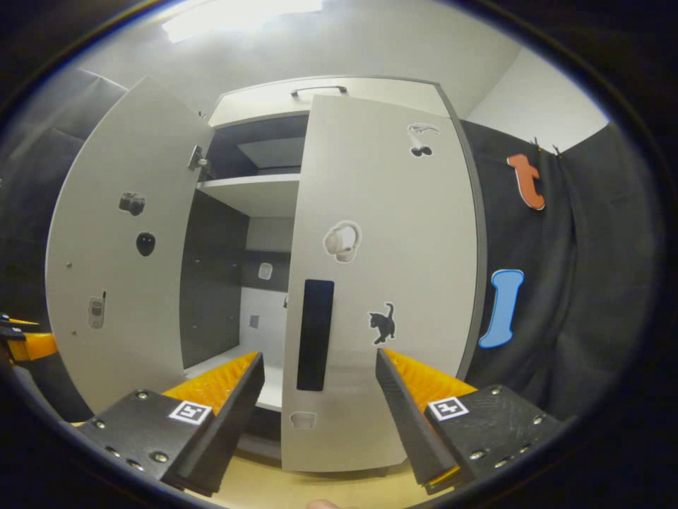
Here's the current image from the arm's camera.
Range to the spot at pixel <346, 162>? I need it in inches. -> 10.2
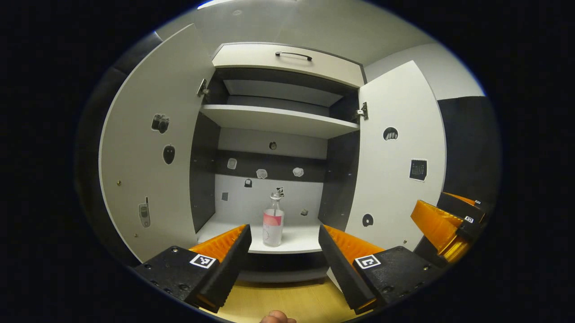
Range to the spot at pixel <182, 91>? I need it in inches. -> 7.5
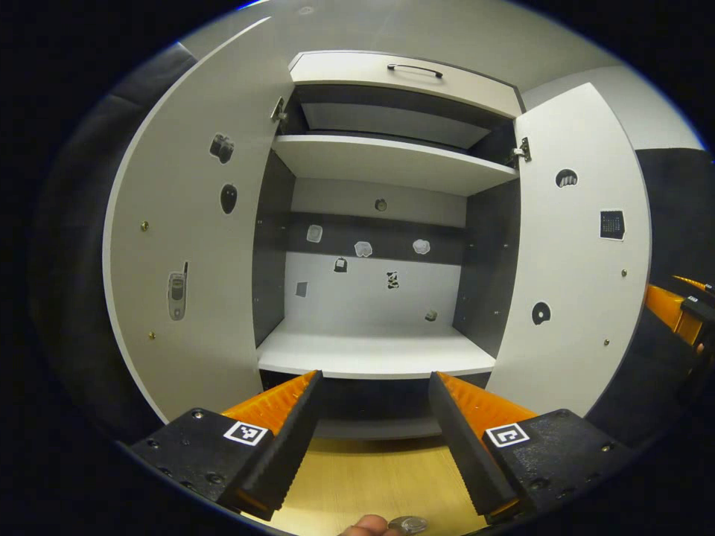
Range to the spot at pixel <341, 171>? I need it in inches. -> 20.8
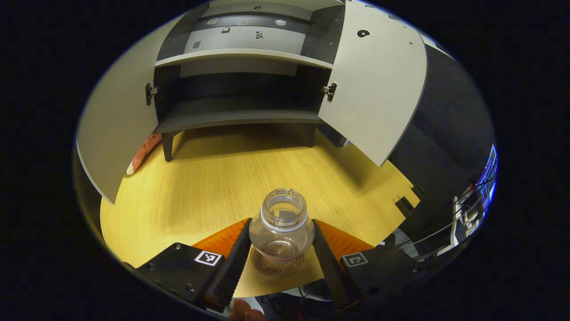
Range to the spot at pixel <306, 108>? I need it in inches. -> 16.0
